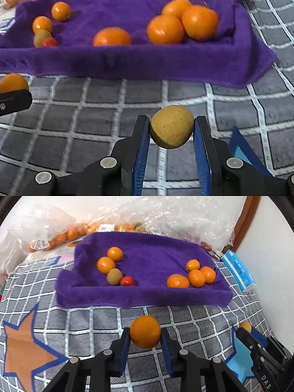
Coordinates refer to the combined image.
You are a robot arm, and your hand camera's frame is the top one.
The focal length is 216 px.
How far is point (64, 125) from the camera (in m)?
0.18
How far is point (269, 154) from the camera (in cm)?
15.1
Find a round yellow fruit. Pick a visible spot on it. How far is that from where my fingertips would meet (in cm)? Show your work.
Where the fingertips would meet: pixel (173, 127), depth ~ 12.9 cm
Round yellow fruit: pixel (172, 126), depth ~ 10.8 cm
Forward = object depth - fingertip depth = 10.8 - 12.9 = -2.1 cm
Right of the fingertips ~ -0.1 cm
Down from the fingertips ~ -0.6 cm
Distance = sqrt(forward**2 + right**2 + down**2) = sqrt((-2.1)**2 + (-0.1)**2 + (-0.6)**2) = 2.2 cm
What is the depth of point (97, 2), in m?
0.34
